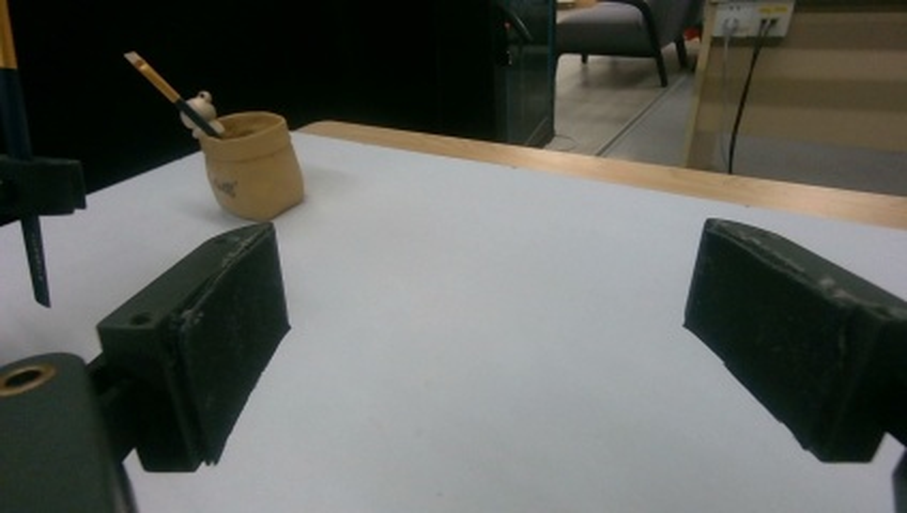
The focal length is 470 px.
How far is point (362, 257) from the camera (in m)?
0.35
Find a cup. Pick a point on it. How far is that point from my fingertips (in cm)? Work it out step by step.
Where the fingertips would meet: pixel (489, 283), depth ≈ 11.2 cm
Cup: pixel (253, 169), depth ≈ 38.6 cm
Forward = object depth - fingertip depth = 38.6 - 11.2 = 27.4 cm
Right of the fingertips ≈ -17.5 cm
Down from the fingertips ≈ -7.8 cm
Total distance = √(forward² + right² + down²) = √(27.4² + (-17.5)² + (-7.8)²) = 33.4 cm
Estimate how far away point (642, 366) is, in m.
0.23
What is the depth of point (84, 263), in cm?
37.7
